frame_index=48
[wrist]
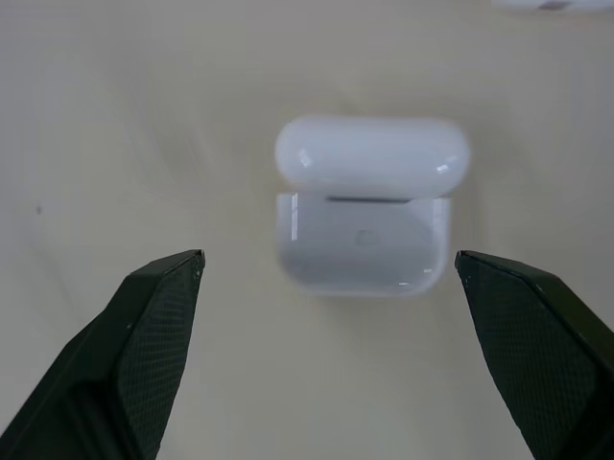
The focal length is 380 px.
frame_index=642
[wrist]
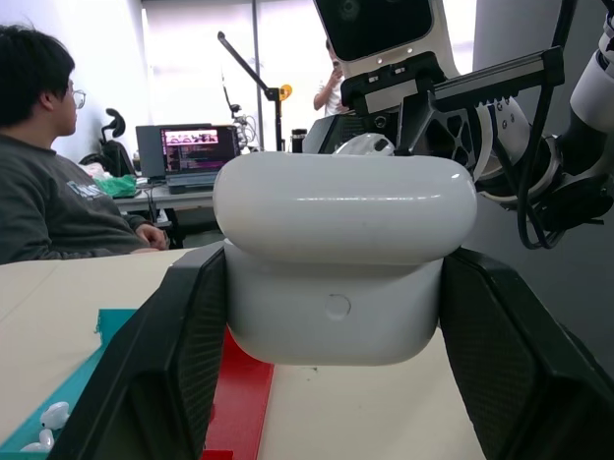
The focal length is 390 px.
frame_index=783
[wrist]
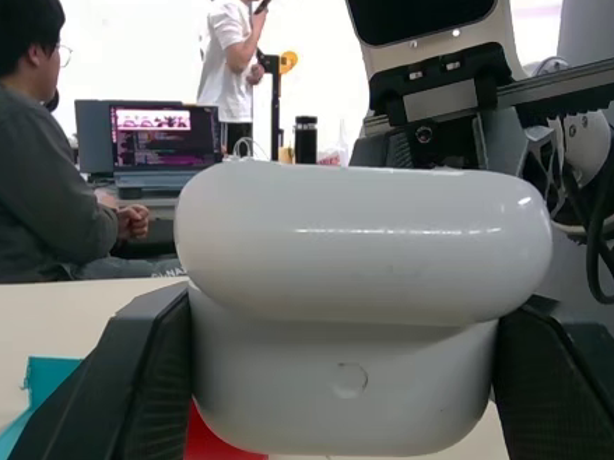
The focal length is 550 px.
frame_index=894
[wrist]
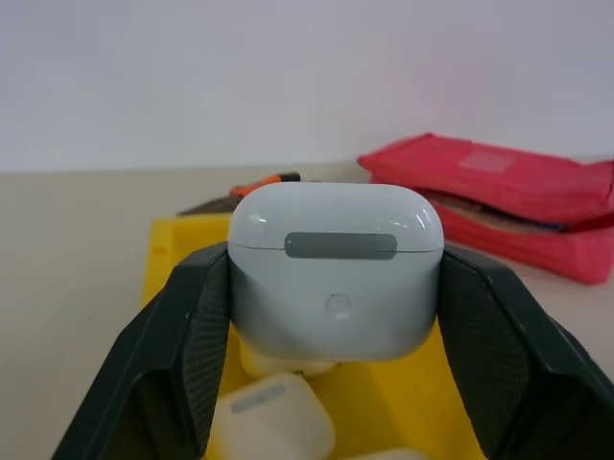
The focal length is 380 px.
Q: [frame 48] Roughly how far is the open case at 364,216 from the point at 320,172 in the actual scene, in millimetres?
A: Roughly 20 millimeters.
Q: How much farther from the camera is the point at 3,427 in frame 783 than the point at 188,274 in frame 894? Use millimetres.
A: 298 millimeters.
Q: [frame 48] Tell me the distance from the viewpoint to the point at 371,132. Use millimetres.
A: Roughly 85 millimeters.
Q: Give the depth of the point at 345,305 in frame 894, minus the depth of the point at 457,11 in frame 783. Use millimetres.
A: -70 millimeters.
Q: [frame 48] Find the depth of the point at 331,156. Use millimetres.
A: Roughly 85 millimeters.
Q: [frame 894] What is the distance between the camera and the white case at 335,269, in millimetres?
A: Roughly 86 millimeters.
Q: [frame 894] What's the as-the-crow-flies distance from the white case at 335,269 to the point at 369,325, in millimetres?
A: Roughly 16 millimeters.
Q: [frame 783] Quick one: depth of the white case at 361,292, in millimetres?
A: Roughly 73 millimeters.
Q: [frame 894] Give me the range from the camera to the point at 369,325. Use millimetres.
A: Roughly 88 millimeters.
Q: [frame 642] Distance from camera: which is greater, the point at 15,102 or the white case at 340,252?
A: The point at 15,102.
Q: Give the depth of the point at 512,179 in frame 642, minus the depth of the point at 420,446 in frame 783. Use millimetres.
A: 159 millimeters.
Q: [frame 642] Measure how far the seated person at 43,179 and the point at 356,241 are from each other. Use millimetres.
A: Roughly 1018 millimeters.
